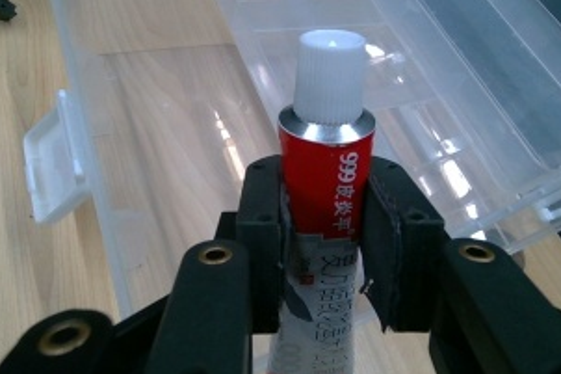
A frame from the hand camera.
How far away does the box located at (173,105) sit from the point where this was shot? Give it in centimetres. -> approx. 38.3 cm
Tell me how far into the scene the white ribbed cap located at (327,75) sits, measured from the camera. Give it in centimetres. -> approx. 8.1 cm
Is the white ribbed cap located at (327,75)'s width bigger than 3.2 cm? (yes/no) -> no
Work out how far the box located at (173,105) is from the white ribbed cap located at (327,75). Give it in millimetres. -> approx. 325 mm
